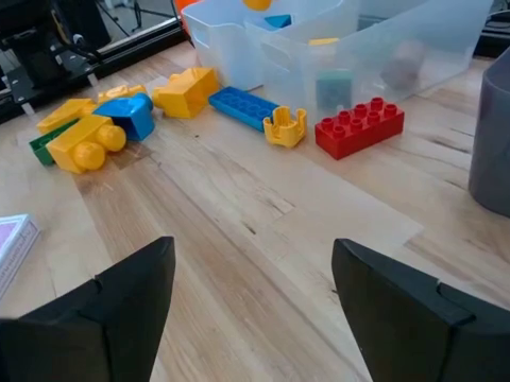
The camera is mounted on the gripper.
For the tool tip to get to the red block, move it 4.1 inches to the right, 0.3 inches up and 7.3 inches forward.
